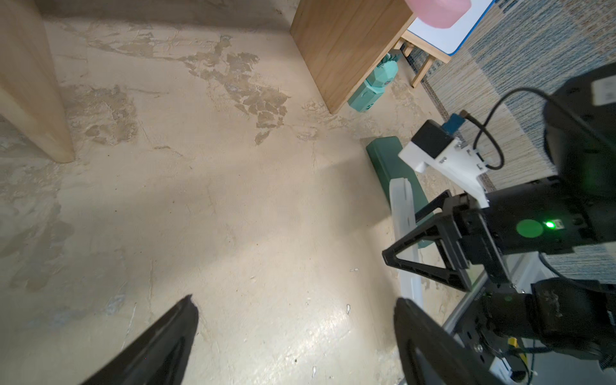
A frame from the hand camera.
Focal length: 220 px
Question: From the fingertips, how would one move along the gripper's axes to arrive at the teal toy at pixel [371, 90]? Use cm. A rough figure will do. Tell me briefly.
Answer: 14 cm right, 6 cm up and 38 cm forward, gripper frame.

